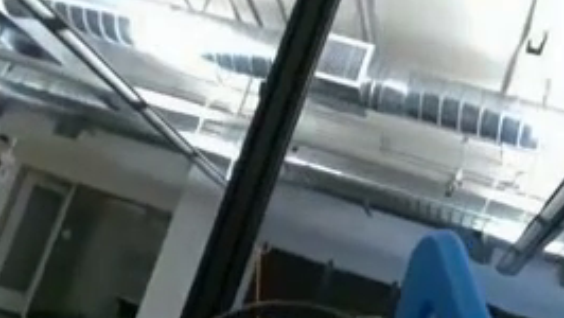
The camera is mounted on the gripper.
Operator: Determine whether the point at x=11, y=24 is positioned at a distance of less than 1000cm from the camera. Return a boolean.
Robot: true
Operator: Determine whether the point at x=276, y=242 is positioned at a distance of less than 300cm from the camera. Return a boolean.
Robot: false
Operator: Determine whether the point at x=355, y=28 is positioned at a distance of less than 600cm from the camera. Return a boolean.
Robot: true
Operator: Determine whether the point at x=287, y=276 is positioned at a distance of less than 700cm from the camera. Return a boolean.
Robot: true
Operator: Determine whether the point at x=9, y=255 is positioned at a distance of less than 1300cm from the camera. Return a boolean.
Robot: true
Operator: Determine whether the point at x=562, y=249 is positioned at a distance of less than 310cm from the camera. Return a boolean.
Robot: false
